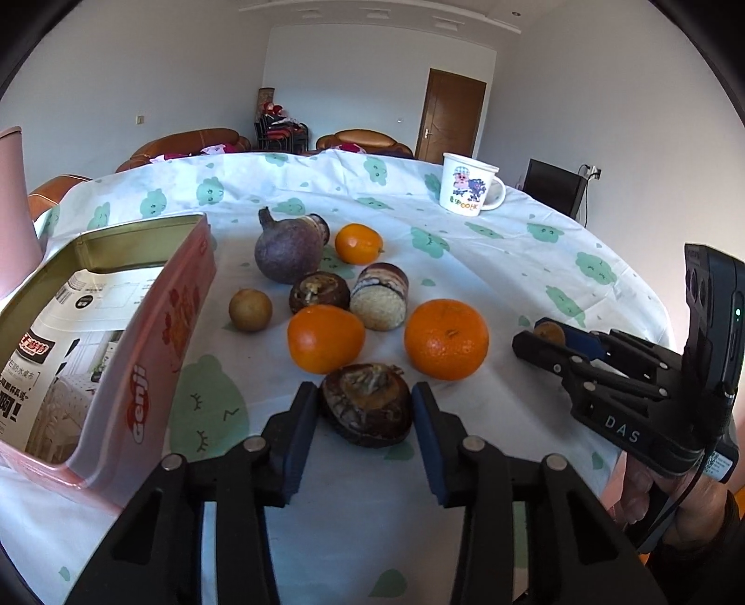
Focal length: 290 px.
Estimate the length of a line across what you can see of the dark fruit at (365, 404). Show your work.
Physical size ≈ 3.5 cm
Edge pixels: (364, 363), (368, 447)
Size in the image = √((368 − 364)² + (447 − 363)²) = 84 px
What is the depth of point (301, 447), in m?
0.085
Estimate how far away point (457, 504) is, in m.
0.064
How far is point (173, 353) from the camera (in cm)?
12.1
